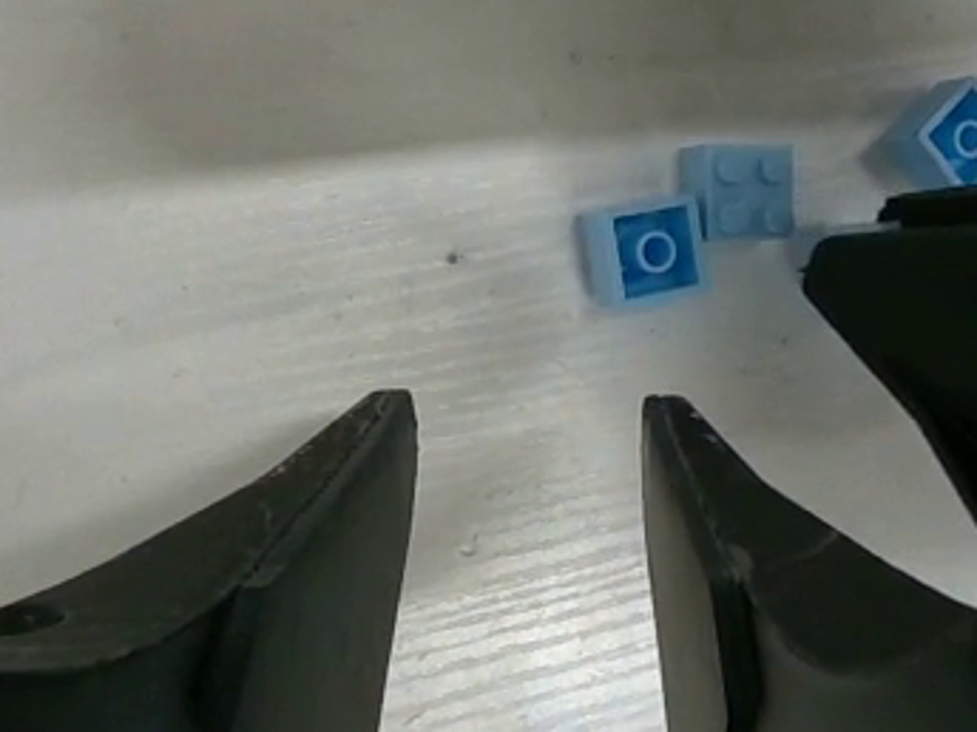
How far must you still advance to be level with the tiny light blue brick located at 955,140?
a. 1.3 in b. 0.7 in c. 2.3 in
c.
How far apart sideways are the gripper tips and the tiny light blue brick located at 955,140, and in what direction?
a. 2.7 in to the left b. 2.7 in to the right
b.
